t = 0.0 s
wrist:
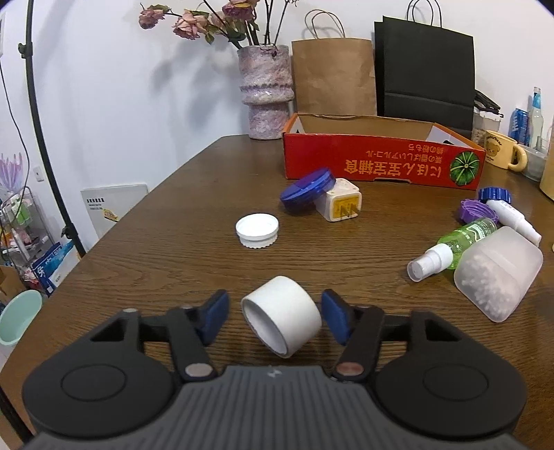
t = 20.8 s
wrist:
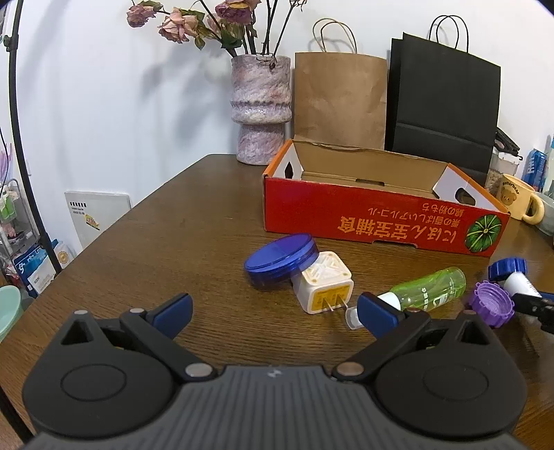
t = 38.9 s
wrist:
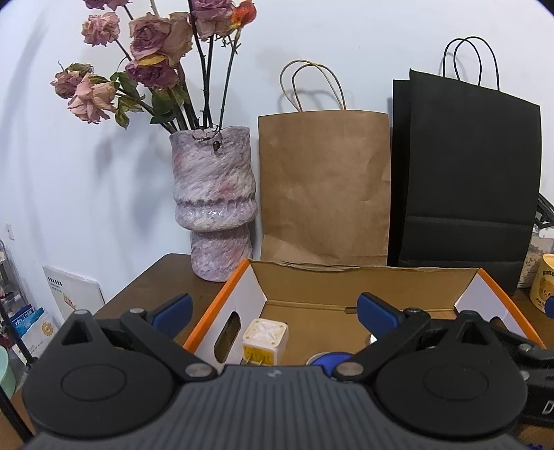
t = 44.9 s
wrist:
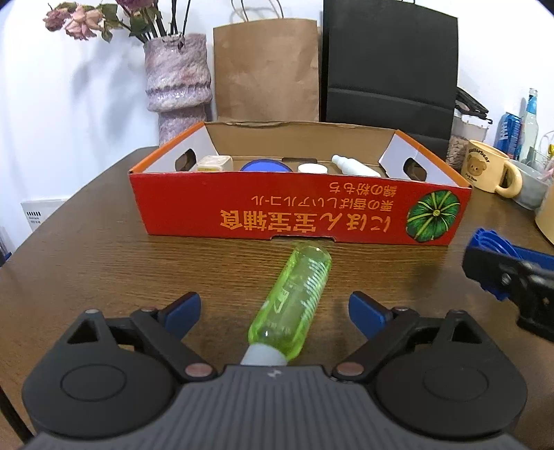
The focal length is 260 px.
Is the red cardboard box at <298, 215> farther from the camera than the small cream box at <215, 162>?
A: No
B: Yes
A
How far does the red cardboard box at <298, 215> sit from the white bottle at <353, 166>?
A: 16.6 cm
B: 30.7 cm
A
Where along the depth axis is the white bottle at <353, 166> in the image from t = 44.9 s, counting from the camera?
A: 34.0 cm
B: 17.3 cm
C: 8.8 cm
A
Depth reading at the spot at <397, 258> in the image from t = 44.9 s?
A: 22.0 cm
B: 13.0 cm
A
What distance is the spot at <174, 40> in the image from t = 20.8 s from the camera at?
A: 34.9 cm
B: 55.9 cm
A
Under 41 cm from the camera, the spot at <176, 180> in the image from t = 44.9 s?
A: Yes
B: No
A
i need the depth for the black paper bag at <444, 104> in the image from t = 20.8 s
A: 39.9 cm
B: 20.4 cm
A
